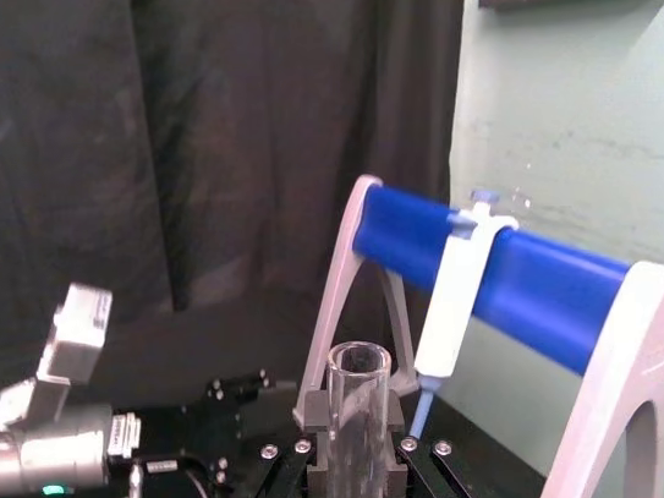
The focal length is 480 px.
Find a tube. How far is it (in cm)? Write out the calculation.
Location: (360, 365)
Edges: (328, 422), (386, 423)
Apparent size = sqrt((386 - 328)^2 + (423 - 422)^2) = 58 px
Real size: about 1.7 cm
Distance from the camera = focal length * real size / apparent size = 480 * 1.7 / 58 = 14.1 cm
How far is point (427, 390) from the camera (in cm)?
36.5
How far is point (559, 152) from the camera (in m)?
0.715
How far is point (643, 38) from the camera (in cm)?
59.6
